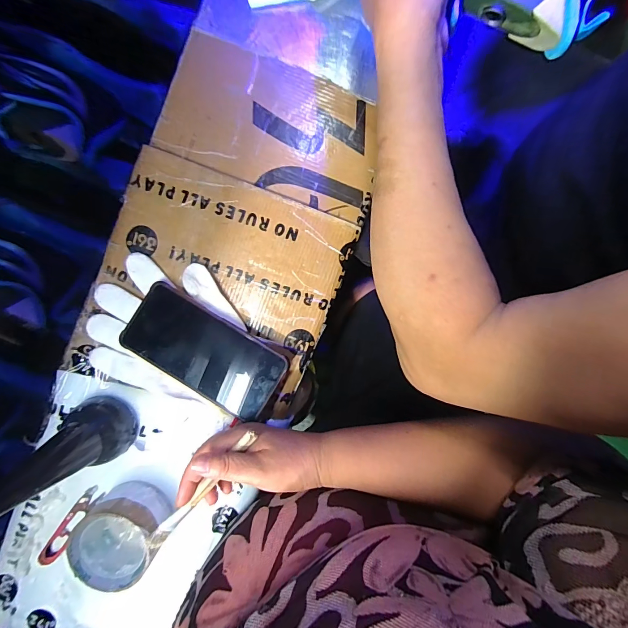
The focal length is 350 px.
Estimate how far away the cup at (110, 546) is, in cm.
36.9
